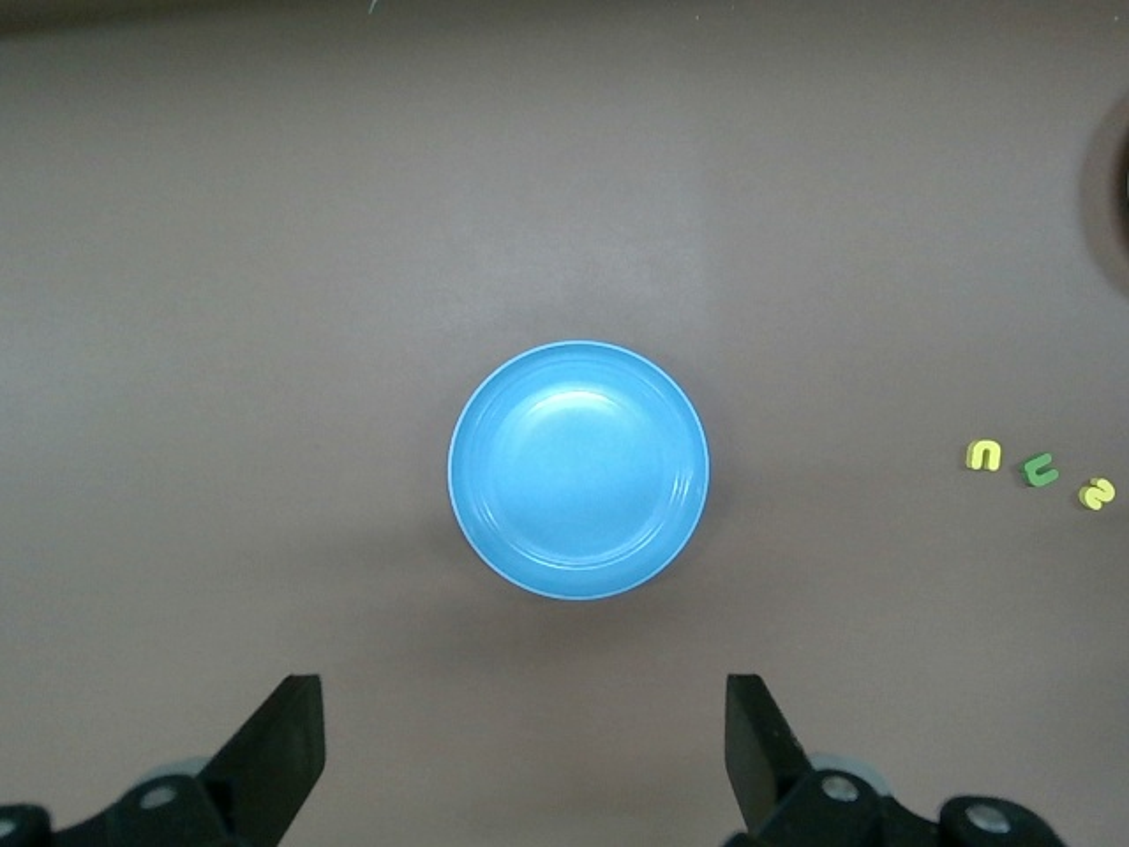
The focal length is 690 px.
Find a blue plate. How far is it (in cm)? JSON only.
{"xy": [577, 463], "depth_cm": 53.6}
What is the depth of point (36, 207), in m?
0.514
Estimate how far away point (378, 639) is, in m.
0.546
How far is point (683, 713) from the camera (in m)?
0.559
